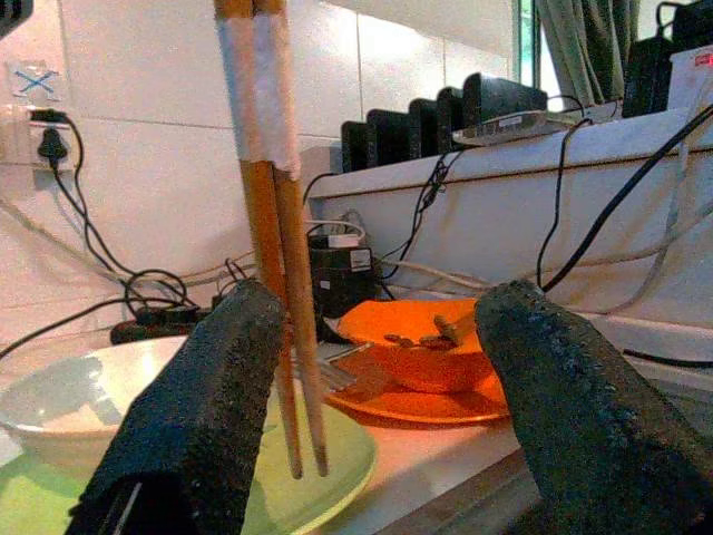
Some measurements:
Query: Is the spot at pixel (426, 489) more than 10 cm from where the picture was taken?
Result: yes
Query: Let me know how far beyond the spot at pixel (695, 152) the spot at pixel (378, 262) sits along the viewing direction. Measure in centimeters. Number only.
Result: 35.5
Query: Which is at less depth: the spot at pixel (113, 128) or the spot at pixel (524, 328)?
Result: spot at pixel (524, 328)
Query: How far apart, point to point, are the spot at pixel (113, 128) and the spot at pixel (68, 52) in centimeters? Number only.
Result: 11.5
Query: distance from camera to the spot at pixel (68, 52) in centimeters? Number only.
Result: 65.2
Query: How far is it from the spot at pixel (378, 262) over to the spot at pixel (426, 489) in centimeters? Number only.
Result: 50.1
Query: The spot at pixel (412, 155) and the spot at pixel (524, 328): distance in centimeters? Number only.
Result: 68.5
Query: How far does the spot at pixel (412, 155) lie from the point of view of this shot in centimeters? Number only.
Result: 73.9
